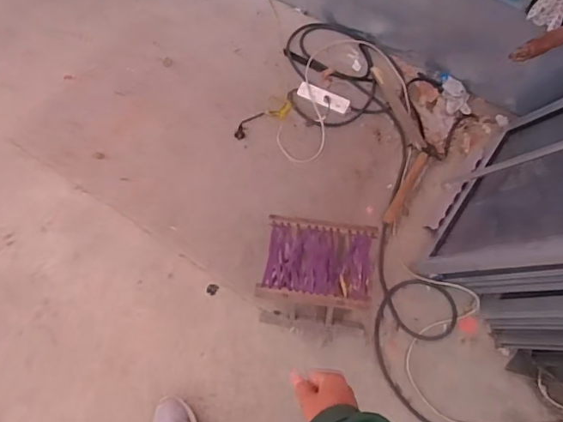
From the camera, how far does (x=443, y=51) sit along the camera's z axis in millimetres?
1817

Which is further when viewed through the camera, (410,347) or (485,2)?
(485,2)

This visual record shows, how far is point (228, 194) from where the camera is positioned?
65.09 inches

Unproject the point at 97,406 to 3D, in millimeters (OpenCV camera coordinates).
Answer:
(-500, 533, 1436)

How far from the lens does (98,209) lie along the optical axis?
1638 mm

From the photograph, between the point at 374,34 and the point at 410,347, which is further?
the point at 374,34

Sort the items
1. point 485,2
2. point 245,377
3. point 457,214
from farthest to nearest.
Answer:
1. point 485,2
2. point 457,214
3. point 245,377

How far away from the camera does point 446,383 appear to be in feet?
4.77

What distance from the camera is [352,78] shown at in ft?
5.89

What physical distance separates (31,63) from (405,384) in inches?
65.40

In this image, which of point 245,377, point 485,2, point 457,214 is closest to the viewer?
point 245,377

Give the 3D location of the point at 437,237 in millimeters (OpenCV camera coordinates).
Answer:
(493, 80, 1602)

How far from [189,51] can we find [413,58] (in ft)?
2.69

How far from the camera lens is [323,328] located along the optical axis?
1.50 m

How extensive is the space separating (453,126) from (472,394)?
2.872ft

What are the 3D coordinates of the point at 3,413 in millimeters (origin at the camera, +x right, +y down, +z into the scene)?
(-748, 546, 1429)

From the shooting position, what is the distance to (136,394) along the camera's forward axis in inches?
57.24

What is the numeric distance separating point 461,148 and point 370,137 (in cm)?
31.3

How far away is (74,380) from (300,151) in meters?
0.96

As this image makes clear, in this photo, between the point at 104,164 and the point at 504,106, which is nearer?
the point at 104,164

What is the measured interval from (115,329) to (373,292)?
0.76 m

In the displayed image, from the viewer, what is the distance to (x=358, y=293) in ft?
4.19

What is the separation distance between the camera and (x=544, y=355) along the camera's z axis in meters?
1.49
